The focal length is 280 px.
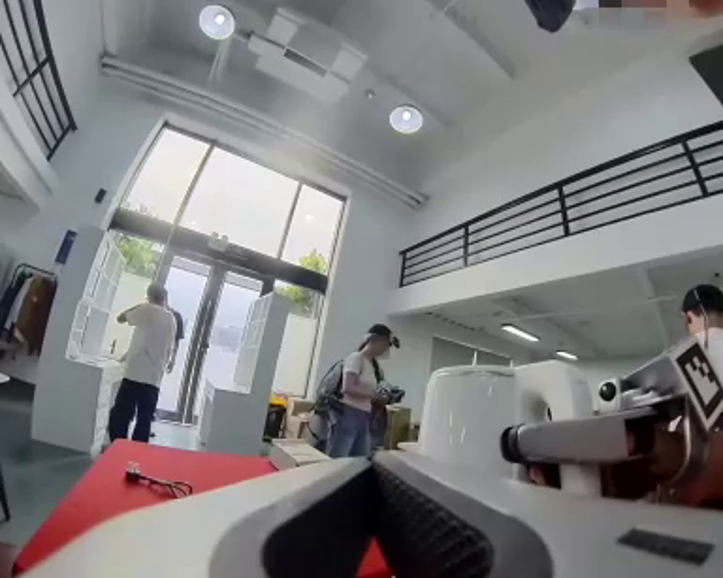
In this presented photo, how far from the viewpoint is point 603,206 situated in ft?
7.100

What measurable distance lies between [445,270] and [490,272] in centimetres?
82.7

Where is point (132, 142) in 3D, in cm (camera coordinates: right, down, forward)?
(-282.0, -191.1, 280.6)

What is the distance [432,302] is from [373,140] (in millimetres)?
2835

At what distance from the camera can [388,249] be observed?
14.918ft

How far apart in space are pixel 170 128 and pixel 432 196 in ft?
13.377

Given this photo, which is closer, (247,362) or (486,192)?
(247,362)

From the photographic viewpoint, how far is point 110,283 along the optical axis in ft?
7.241

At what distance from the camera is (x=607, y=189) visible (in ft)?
7.068

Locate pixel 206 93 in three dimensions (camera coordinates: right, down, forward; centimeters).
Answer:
(-197.0, -258.0, 306.2)

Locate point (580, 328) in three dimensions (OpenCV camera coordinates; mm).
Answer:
(3369, 538, 3709)

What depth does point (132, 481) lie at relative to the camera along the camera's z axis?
15.56 inches

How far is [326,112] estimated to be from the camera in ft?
13.198

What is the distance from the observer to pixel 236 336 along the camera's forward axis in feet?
11.160

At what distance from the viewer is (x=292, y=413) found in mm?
2980

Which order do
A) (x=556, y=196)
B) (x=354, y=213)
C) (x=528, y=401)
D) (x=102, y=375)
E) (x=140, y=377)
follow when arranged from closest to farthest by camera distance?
(x=528, y=401) < (x=102, y=375) < (x=140, y=377) < (x=556, y=196) < (x=354, y=213)

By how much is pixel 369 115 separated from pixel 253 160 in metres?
1.887

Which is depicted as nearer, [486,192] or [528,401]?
[528,401]

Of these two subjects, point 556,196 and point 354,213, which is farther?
point 354,213

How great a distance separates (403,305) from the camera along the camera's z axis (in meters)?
4.143

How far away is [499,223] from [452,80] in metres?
2.153

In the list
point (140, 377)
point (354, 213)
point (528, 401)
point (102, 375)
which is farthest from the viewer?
point (354, 213)

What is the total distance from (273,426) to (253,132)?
156.26 inches
